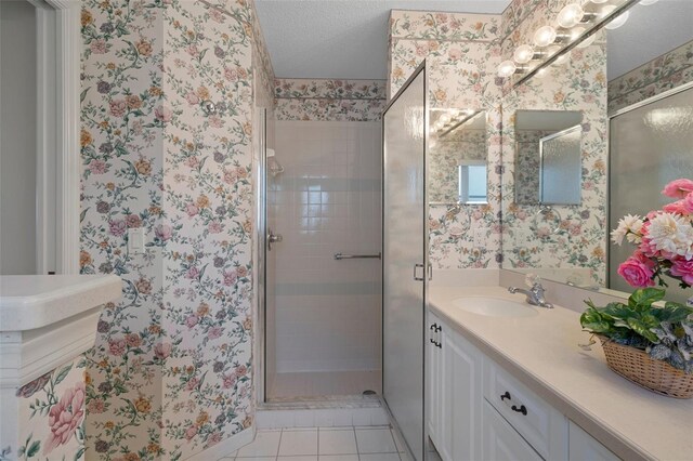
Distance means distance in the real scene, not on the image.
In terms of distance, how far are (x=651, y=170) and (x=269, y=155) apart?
1.85m

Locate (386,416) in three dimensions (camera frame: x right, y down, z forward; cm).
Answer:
(24, 115, 191)

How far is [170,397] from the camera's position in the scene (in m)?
1.45

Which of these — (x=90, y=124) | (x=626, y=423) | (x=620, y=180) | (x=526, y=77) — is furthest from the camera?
(x=526, y=77)

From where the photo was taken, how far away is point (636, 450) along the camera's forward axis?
0.52m

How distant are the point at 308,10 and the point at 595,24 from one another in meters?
1.45

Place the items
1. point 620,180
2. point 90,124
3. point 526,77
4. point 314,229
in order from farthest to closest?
point 314,229
point 526,77
point 90,124
point 620,180

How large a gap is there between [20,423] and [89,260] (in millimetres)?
1287

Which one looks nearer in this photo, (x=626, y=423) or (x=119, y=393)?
(x=626, y=423)

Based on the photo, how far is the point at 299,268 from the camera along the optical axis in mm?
2674

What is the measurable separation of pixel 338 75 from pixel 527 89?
4.95ft

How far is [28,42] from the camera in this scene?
1.28 m

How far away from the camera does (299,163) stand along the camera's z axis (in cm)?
265

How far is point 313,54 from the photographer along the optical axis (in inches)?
90.4

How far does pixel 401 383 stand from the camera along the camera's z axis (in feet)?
5.46

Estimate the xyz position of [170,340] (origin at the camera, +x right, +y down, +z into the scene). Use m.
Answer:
(-0.82, 0.51, 1.44)

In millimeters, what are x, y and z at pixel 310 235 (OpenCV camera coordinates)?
(-313, 42, 2674)

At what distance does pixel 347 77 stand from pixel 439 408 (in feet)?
8.20

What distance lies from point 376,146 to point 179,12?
1.65m

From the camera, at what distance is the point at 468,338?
44.3 inches

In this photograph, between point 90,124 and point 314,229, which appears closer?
point 90,124

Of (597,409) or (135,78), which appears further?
(135,78)

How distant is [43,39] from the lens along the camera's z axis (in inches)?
49.5
